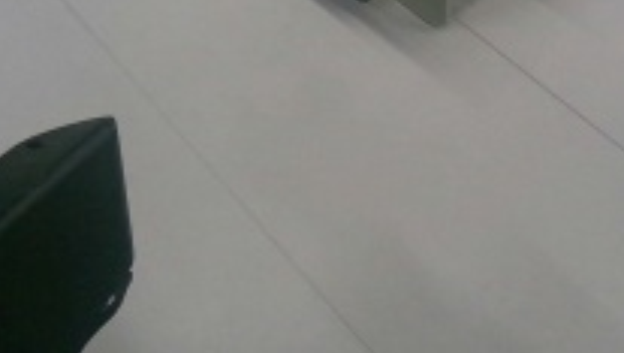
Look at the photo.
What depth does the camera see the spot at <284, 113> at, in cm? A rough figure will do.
21 cm

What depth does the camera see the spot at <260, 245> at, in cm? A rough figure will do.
19 cm

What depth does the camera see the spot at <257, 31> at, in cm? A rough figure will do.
22 cm

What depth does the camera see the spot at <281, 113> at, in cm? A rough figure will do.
21 cm

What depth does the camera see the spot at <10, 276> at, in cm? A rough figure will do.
7 cm

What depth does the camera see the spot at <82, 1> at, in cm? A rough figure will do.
24 cm

